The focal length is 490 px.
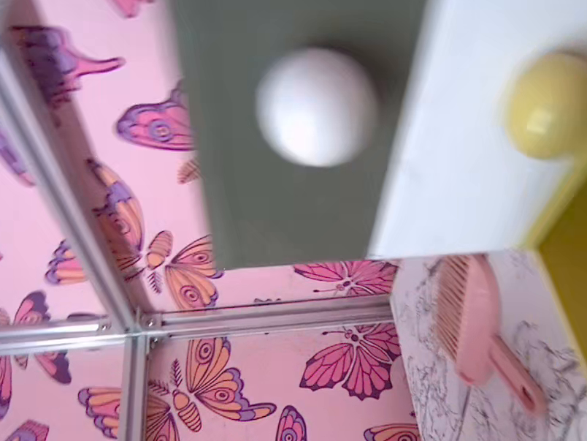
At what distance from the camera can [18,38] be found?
0.466 meters

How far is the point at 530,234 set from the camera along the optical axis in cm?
21.9

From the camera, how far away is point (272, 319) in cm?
77.8

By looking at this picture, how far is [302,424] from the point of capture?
0.700m

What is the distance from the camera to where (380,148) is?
16.4 cm

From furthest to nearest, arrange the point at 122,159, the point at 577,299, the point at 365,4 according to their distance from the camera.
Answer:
1. the point at 122,159
2. the point at 577,299
3. the point at 365,4

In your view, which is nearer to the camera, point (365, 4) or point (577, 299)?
point (365, 4)

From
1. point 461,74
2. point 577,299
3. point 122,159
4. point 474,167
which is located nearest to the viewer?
point 461,74

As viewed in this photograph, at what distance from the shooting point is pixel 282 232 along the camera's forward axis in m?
0.189

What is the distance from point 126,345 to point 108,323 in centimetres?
4.2

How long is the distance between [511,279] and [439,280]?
0.131 meters

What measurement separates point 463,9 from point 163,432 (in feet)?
2.269

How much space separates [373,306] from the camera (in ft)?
2.573

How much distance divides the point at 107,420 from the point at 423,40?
2.343 ft

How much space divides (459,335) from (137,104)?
0.376m

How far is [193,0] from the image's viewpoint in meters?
0.123

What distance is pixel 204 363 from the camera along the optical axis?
0.757m

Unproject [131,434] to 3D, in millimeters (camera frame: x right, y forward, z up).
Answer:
(-219, 670, -274)

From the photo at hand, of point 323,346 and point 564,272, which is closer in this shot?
point 564,272

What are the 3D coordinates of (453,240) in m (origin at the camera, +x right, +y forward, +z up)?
(0.073, 0.218, -0.009)

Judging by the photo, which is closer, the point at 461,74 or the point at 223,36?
the point at 223,36

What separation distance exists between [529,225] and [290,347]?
1.968 ft

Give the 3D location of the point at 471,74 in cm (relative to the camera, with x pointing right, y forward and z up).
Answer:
(5.4, 15.1, 4.0)
